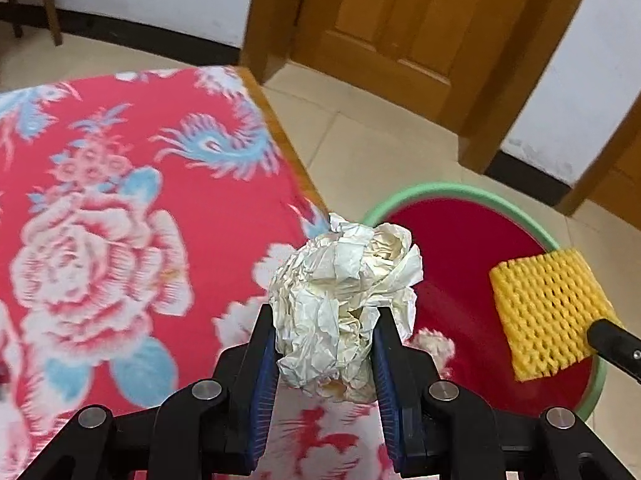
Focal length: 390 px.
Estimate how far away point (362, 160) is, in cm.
122.7
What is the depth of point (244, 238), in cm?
23.2
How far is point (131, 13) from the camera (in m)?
1.27
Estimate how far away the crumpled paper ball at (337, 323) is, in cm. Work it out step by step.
Actual size ≈ 5.4 cm
Edges: (324, 397), (356, 223)
Size in pixels = √((356 - 324)² + (397 - 223)²) = 177 px
Depth = focal length × actual size / size in pixels = 390 × 5.4 / 177 = 11.9 cm
